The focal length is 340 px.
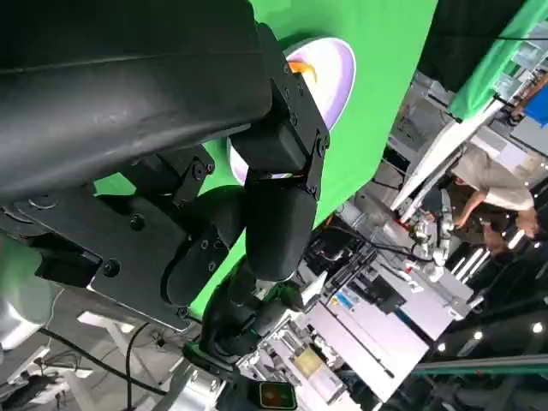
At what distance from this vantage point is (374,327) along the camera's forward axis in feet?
9.19

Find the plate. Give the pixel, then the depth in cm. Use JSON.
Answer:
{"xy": [339, 73], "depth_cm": 41.2}

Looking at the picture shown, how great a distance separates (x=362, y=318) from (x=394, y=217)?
912mm

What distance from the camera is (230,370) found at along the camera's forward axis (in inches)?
15.07

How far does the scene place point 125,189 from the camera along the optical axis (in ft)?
0.97

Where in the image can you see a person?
(491, 193)

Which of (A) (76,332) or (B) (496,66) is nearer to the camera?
(B) (496,66)

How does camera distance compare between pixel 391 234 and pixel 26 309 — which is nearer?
pixel 26 309

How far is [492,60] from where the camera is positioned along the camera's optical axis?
2.677ft

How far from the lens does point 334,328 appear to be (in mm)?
2863

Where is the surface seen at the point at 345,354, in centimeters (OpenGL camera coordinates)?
(55.6, -123.3, -280.2)

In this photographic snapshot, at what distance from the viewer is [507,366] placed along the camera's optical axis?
3.27 metres

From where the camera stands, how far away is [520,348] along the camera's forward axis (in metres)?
3.70

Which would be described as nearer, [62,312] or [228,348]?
[228,348]

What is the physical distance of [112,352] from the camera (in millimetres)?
2047

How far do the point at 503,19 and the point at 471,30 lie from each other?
0.07 metres

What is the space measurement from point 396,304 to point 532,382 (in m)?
1.57

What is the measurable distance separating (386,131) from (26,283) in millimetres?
710

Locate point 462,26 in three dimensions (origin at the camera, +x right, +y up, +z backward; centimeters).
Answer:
(45.1, 44.3, -81.7)
